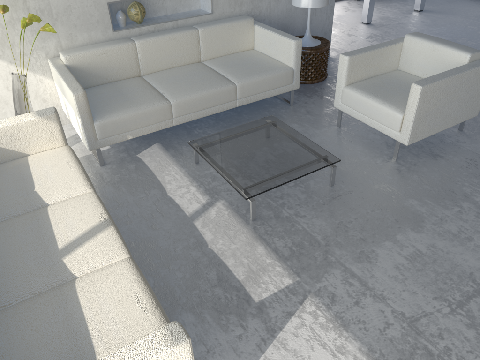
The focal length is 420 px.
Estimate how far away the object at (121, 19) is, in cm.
351.3
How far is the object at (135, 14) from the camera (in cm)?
354.1
